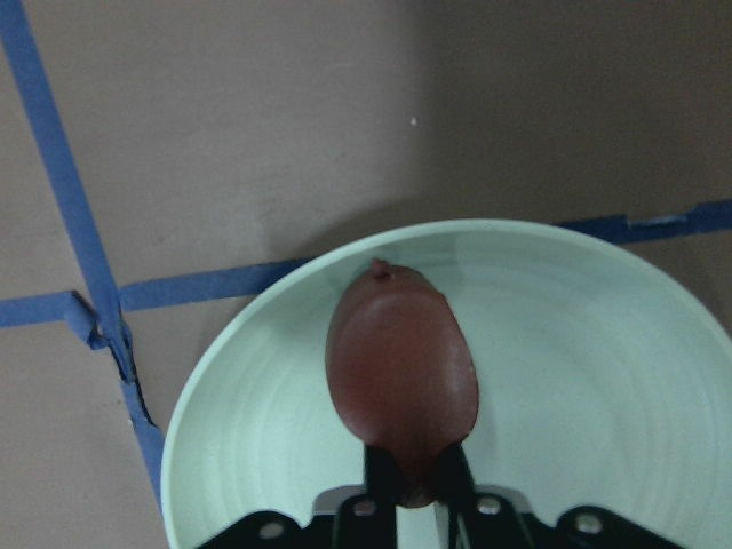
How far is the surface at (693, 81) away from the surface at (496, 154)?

62 millimeters

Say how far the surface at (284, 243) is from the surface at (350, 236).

22 millimeters

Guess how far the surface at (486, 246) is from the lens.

160 millimeters

